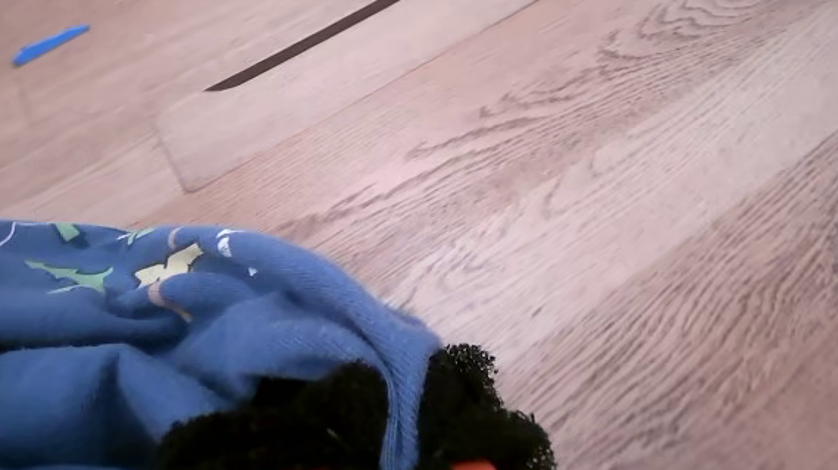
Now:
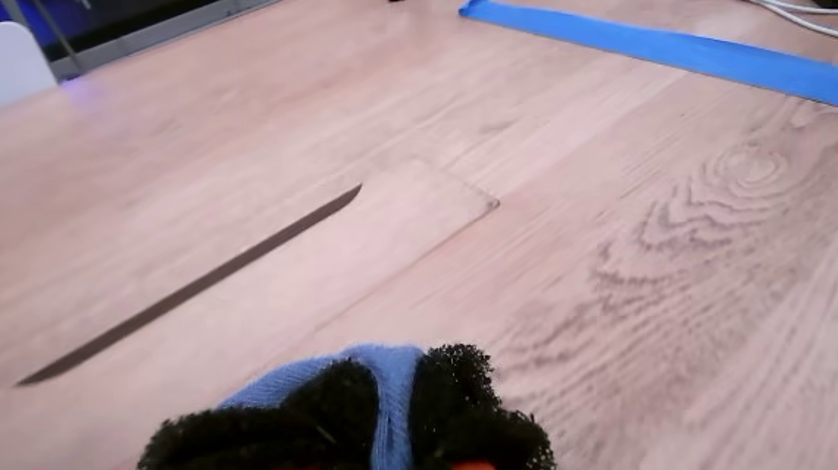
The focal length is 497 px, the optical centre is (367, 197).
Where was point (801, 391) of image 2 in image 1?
[701, 125]
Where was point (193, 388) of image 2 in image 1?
[329, 100]
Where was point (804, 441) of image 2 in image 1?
[691, 148]
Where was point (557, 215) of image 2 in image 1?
[587, 7]
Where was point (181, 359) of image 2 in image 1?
[317, 83]
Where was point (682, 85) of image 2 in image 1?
out of view
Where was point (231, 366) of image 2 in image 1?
[352, 90]
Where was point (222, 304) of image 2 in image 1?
[339, 51]
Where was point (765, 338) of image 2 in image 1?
[693, 96]
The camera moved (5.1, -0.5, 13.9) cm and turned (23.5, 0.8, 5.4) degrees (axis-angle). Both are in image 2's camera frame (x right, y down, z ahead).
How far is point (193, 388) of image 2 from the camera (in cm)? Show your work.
In image 1: (329, 100)
Lens distortion: small
Without the rotation = (329, 100) rotated by (-23.5, -0.8, -5.4) degrees = (322, 311)
Parallax in x = 322 - 193 = 129 px
Pixels from centre = 322 - 367 = -45 px
Depth = (focal length · move right - pixels from centre · move ahead) / parallax = (497 · 5.1 - (-45) · 13.9) / 129 = (2534.7 - (-625.5)) / 129 = 3160.2 / 129 = 24.5 cm
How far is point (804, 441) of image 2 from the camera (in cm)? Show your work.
In image 1: (691, 148)
Lens distortion: small
Without the rotation = (691, 148) rotated by (-23.5, -0.8, -5.4) degrees = (695, 325)
Parallax in y = 325 - 441 = -116 px
Pixels from centre = 325 - 197 = 128 px
Depth = (focal length · move down - pixels from centre · move ahead) / parallax = (497 · (-0.5) - 128 · 13.9) / (-116) = (-248.5 - 1779.2) / (-116) = -2027.7 / (-116) = 17.5 cm
